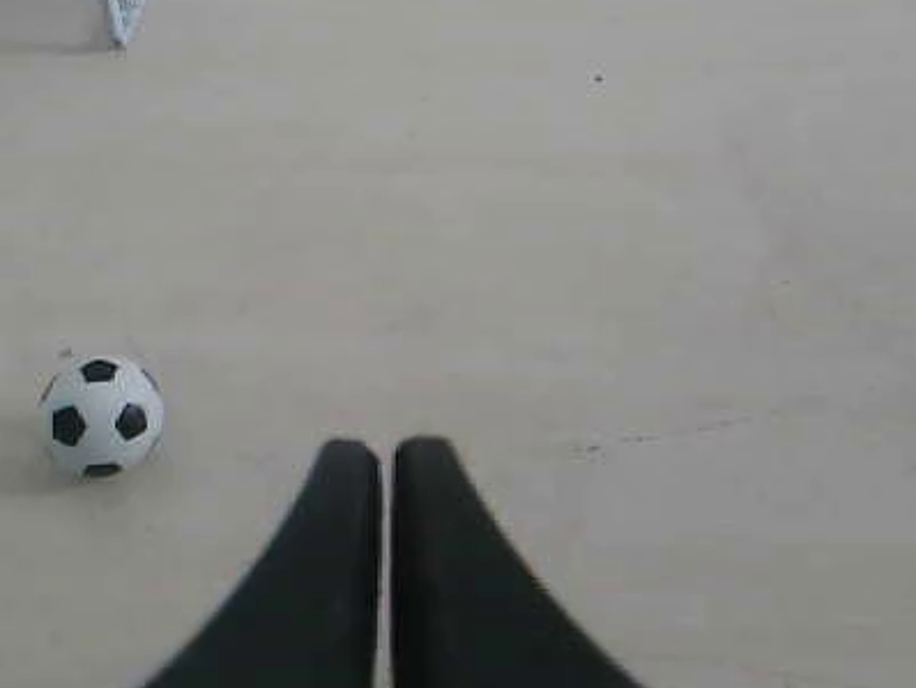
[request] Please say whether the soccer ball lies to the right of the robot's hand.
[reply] No.
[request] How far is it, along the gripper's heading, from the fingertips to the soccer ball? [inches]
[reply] Close to 7.3 inches.
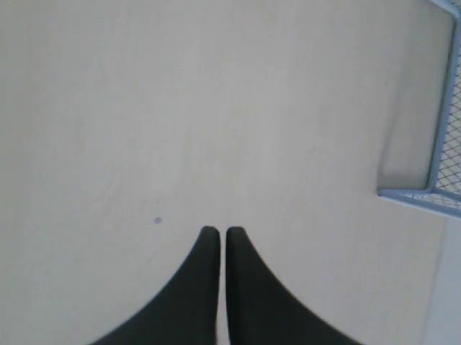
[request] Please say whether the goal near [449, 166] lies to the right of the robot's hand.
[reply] Yes.
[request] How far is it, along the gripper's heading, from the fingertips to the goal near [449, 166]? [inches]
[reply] Close to 10.1 inches.
